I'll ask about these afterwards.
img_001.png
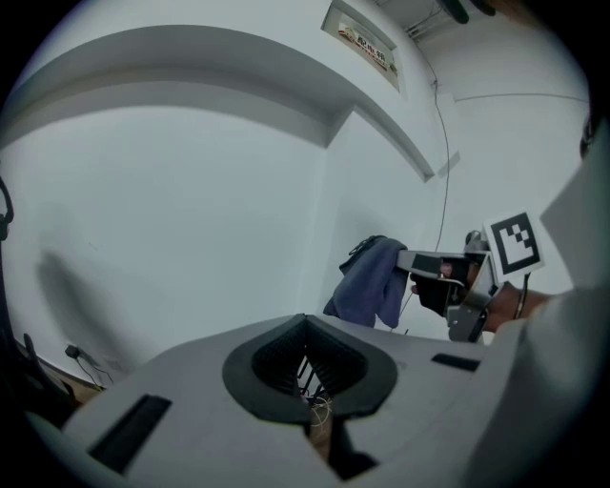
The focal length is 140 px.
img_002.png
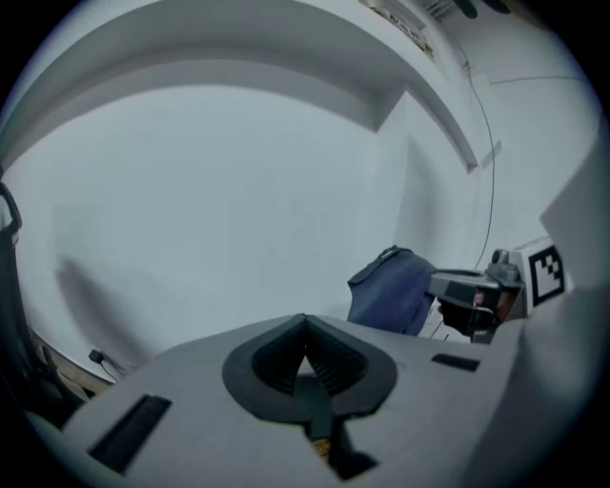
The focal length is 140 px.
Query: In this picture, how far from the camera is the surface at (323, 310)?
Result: 49.2 cm
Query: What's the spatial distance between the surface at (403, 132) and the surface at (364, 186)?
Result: 19.1 cm
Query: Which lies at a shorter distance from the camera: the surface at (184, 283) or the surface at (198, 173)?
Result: the surface at (198, 173)
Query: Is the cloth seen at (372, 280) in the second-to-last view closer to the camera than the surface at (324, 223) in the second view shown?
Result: yes
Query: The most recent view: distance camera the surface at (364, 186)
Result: 40.9 cm
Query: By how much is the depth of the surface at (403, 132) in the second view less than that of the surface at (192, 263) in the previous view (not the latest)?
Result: 8.5 cm
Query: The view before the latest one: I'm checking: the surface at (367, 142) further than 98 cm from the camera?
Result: no
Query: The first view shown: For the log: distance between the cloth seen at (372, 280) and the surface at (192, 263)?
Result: 46.0 cm
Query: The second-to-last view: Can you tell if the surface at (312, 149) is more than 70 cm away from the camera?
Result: no
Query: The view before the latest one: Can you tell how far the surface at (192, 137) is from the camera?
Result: 27.5 cm
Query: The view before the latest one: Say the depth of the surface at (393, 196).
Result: 54.2 cm
